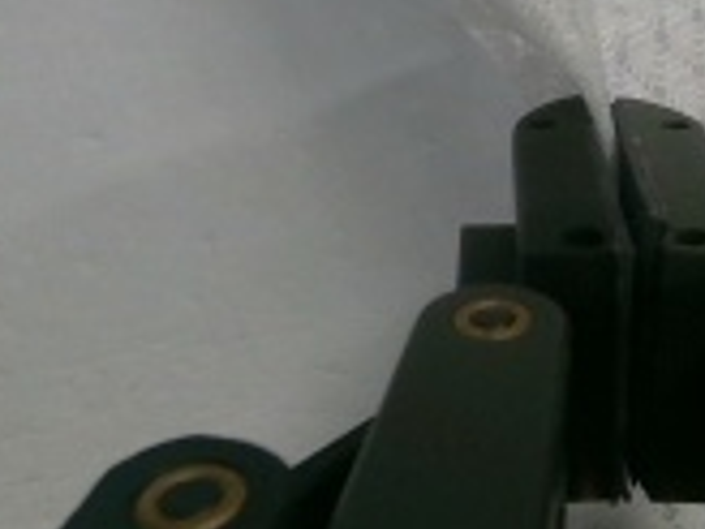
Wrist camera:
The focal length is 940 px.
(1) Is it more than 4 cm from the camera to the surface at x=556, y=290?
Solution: yep
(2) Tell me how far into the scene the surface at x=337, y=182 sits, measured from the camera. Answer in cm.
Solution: approx. 14.2 cm
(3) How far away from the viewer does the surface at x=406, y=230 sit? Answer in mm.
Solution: approx. 140 mm
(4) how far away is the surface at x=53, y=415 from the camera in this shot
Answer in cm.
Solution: approx. 12.7 cm
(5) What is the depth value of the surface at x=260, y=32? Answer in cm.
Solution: approx. 14.6 cm
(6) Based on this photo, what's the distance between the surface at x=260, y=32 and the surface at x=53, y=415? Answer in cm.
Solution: approx. 6.1 cm
